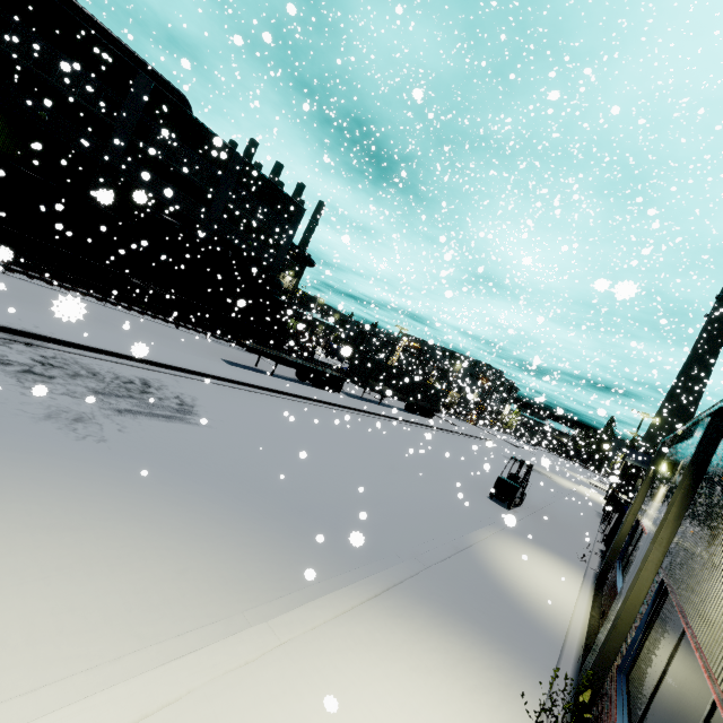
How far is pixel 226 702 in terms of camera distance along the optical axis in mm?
3357

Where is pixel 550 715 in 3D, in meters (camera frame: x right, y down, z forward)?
(2.73, 5.11, 5.22)

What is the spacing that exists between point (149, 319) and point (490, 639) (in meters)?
23.6

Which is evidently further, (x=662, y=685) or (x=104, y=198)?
(x=104, y=198)

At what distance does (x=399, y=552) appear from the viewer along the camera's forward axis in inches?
314

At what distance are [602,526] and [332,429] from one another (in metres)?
18.9

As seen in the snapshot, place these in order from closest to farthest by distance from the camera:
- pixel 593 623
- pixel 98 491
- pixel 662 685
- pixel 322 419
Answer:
pixel 662 685, pixel 98 491, pixel 593 623, pixel 322 419

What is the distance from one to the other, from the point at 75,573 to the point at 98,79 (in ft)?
105

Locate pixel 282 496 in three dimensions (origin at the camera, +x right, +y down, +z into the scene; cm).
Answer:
(-181, 311, 832)

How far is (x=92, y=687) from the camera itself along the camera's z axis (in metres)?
3.19

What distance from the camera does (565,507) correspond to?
73.6 ft

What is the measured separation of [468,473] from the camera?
20.7 meters

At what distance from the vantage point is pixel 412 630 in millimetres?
5438

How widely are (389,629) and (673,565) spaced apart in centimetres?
395

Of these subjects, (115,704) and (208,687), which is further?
(208,687)

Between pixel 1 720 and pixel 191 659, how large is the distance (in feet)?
4.45

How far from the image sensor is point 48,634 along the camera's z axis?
350cm

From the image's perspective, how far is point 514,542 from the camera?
11.5 metres

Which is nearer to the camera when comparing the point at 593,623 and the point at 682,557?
the point at 682,557

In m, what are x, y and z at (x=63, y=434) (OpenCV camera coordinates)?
(-5.65, 1.38, 6.86)

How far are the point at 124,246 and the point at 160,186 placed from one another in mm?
7797

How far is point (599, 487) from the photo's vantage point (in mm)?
54906

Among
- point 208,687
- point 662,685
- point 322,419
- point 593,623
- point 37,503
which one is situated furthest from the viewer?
point 322,419
